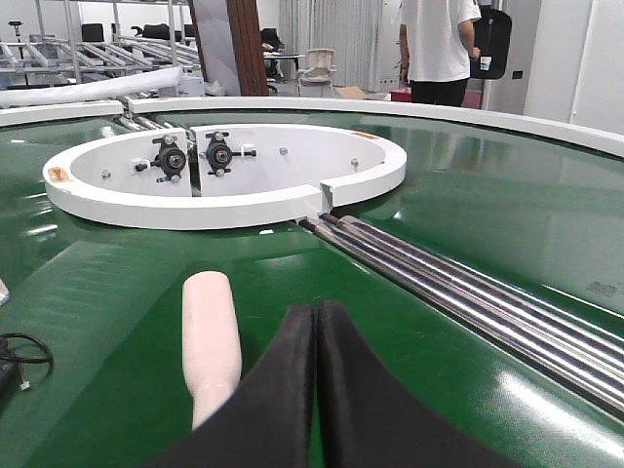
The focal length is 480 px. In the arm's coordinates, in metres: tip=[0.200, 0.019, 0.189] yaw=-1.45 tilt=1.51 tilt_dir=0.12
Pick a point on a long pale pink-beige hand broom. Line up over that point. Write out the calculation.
Long pale pink-beige hand broom: pixel (212, 341)
Spot straight below the gripper: (314, 337)
Offset right in the picture ≈ -0.059 m
Offset up in the picture ≈ 0.160 m
Picture right, in the arm's axes = (cos(yaw), sin(yaw)) = (cos(-1.45), sin(-1.45)) = (0.121, -0.993)
Picture up, in the arm's axes = (-sin(yaw), cos(yaw)) = (0.993, 0.121)
Move = offset right * picture right + offset up * picture up = -0.059 * (0.121, -0.993) + 0.160 * (0.993, 0.121) = (0.152, 0.078) m
New position = tip + move = (0.200, 0.019) + (0.152, 0.078) = (0.352, 0.097) m
Distance to move = sqrt(0.152^2 + 0.078^2) = 0.171 m
Lined up before moving (within 0.02 m)? 0.171 >= 0.02, so no
